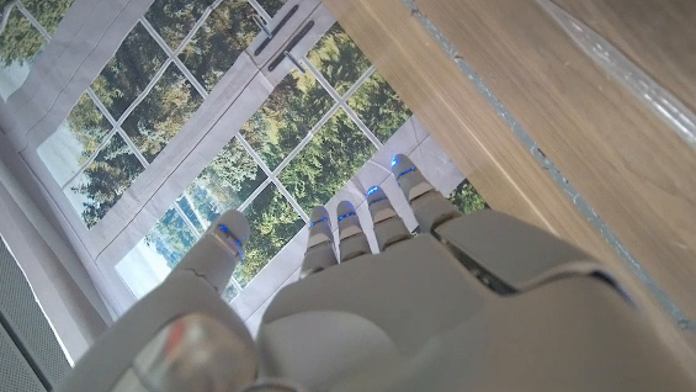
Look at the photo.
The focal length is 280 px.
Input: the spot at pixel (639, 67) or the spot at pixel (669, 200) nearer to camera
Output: The spot at pixel (639, 67) is closest.
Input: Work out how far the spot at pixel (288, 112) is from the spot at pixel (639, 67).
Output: That's roughly 0.504 m.
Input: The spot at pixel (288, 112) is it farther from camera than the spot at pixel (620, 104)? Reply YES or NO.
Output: YES
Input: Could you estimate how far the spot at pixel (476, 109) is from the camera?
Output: Close to 0.297 m.
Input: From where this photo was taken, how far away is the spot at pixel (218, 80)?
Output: I'd say 0.571 m.
